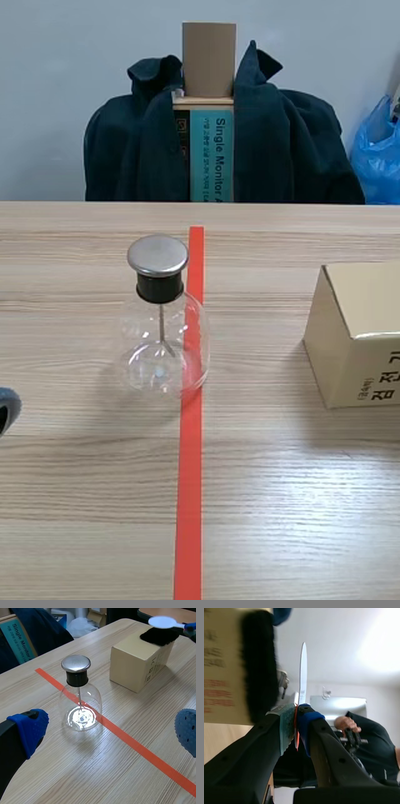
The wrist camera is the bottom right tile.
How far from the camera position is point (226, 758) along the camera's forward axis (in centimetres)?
6.5

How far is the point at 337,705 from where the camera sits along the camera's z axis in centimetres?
258.0

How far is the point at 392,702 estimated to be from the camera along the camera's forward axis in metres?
2.428

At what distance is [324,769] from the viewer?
0.069 meters

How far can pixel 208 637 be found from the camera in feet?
0.354

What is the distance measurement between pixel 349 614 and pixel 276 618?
2.921 feet

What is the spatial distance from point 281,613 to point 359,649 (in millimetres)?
1275

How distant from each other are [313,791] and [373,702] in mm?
2670

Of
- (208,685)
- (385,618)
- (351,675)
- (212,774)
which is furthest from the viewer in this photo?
(351,675)

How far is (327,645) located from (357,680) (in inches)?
37.14

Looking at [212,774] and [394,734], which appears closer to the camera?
[212,774]

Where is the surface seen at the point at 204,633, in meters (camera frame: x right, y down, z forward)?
(-0.063, -0.047, 0.107)

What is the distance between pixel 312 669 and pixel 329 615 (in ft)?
3.025

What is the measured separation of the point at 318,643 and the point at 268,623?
159.8 centimetres

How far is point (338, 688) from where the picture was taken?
2.539 metres

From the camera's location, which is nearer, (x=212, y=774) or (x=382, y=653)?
(x=212, y=774)

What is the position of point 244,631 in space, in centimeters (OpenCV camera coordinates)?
(-3.9, -5.0, 10.9)

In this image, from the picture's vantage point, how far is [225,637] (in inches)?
4.29

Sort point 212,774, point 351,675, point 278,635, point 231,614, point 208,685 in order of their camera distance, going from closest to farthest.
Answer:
point 212,774
point 231,614
point 208,685
point 278,635
point 351,675

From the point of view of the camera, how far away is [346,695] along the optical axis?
2.521 m

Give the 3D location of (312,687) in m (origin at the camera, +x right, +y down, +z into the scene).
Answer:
(0.163, -0.291, 2.564)

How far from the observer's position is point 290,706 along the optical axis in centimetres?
11.8
